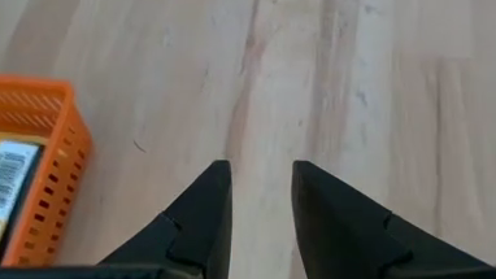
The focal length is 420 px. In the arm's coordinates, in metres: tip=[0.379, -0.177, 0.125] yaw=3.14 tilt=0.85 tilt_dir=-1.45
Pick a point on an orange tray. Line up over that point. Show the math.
Orange tray: pixel (16, 104)
Where the gripper would land: (273, 252)
Offset right in the picture: about -0.147 m
Offset up in the picture: about 0.082 m
Picture right, in the arm's axes = (cos(yaw), sin(yaw)) = (cos(3.14), sin(3.14)) = (-1.000, 0.002)
Picture up, in the arm's axes = (-sin(yaw), cos(yaw)) = (-0.002, -1.000)
Move = offset right * picture right + offset up * picture up = -0.147 * (-1.000, 0.002) + 0.082 * (-0.002, -1.000) = (0.147, -0.082) m
Goal = tip + move = (0.379, -0.177) + (0.147, -0.082) = (0.526, -0.259) m
Distance to move = sqrt(0.147^2 + (-0.082)^2) = 0.168 m
Lined up to begin with (within 0.02 m)? 0.168 >= 0.02, so no
